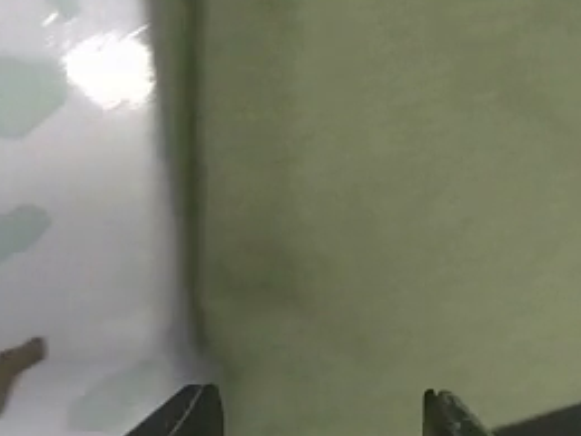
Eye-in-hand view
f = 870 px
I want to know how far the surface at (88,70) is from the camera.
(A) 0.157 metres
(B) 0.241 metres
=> A
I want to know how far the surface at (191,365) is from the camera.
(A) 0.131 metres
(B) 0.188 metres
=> B
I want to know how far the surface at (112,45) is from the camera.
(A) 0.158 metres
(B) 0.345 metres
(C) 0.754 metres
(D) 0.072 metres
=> A
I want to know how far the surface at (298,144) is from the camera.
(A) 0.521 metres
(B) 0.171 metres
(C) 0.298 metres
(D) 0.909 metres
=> B
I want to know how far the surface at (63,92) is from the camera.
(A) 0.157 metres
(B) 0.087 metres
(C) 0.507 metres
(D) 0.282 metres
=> A
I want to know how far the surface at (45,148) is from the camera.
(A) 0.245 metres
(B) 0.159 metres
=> B
